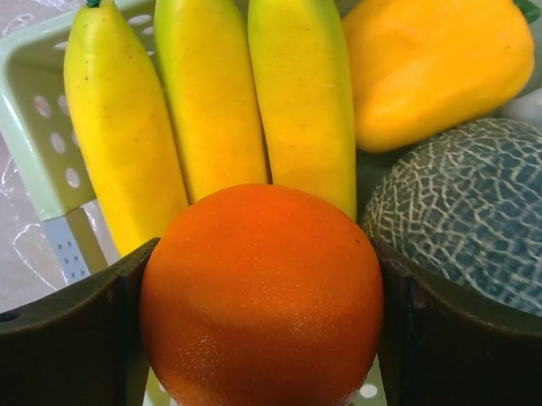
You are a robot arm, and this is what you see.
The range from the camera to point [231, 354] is 9.2cm.
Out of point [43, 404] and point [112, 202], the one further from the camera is point [112, 202].
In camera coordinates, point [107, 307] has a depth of 9.1cm.
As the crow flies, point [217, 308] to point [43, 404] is 4.0cm.
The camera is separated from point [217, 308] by 9.4cm.
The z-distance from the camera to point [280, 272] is 9.7cm.
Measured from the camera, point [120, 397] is 9.8cm away.
